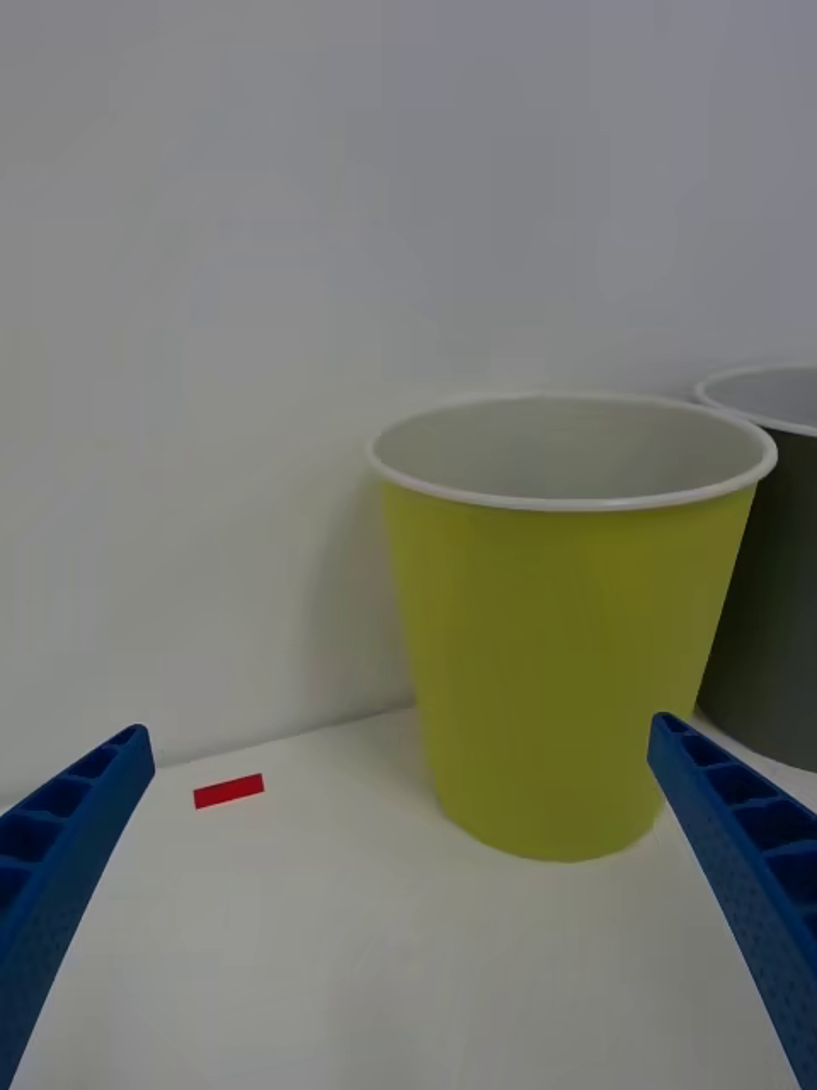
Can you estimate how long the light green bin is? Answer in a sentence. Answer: I make the light green bin about 28.5 centimeters.
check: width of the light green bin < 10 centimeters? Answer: no
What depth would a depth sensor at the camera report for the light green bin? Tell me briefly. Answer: About 31.5 centimeters.
